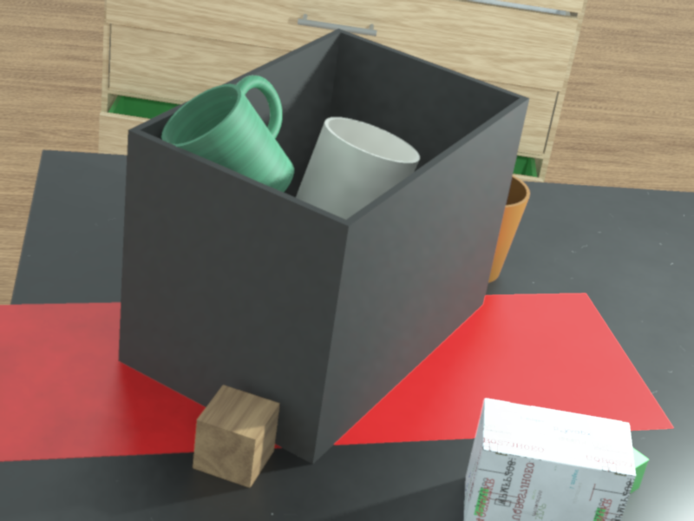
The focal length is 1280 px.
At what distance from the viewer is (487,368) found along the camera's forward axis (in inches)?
45.23

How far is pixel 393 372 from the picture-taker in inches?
42.93

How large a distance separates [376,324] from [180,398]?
17.8cm

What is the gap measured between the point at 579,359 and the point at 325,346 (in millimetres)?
325

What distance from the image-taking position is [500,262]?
1.264 meters

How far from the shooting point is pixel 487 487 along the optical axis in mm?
945

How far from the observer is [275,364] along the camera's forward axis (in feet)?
3.243

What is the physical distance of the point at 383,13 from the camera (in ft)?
7.206

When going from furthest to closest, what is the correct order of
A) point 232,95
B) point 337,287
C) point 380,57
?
point 380,57 > point 232,95 > point 337,287

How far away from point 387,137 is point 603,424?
34.7 cm

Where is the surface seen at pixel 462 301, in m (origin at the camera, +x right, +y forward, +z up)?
(0.107, 1.178, -0.038)

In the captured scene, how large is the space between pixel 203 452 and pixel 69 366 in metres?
0.167

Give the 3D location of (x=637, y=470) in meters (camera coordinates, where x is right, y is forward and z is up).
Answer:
(0.230, 1.016, -0.166)

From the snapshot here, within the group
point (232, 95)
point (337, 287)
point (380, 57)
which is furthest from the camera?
point (380, 57)

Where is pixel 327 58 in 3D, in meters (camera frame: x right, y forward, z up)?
(-0.018, 1.189, 0.187)

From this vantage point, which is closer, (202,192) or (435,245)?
(202,192)

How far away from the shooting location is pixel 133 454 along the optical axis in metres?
0.993

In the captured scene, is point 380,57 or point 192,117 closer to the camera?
point 192,117

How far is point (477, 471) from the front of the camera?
0.938 meters

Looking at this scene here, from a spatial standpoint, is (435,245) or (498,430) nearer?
(498,430)

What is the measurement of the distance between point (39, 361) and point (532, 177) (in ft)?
4.576

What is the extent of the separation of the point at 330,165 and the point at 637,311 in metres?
0.365

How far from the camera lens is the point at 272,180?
3.237ft
